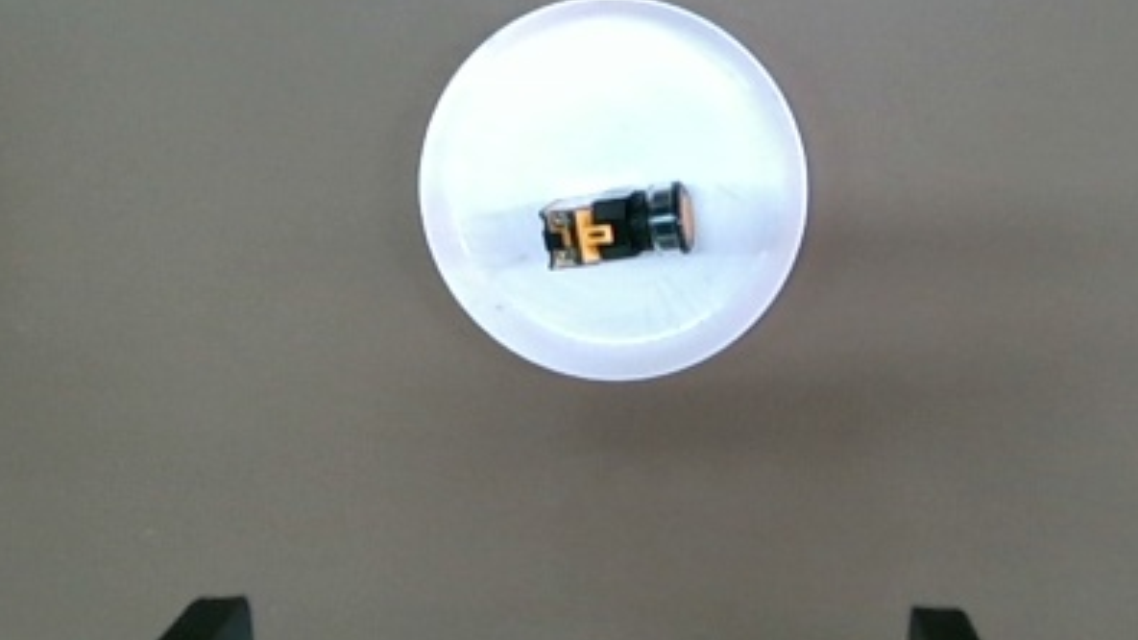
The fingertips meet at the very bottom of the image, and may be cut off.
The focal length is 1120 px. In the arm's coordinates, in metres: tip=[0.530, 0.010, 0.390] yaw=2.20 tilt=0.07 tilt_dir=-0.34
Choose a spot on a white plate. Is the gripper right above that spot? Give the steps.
White plate: pixel (730, 295)
Going straight down, the gripper lands at: (674, 243)
Gap right in the image ≈ 0.026 m
Gap up in the image ≈ -0.031 m
Image right, in the arm's axes = (cos(yaw), sin(yaw)) = (cos(2.20), sin(2.20)) = (-0.589, 0.808)
Image up, in the arm's axes = (-sin(yaw), cos(yaw)) = (-0.808, -0.589)
Move = gap right × image right + gap up × image up = 0.026 × (-0.589, 0.808) + (-0.031) × (-0.808, -0.589) = (0.010, 0.039) m
Target = tip + move = (0.530, 0.010) + (0.010, 0.039) = (0.540, 0.049) m
Length of the move = √(0.010² + 0.039²) = 0.040 m
Lined up (within 0.02 m)? 0.040 ≥ 0.02, so no
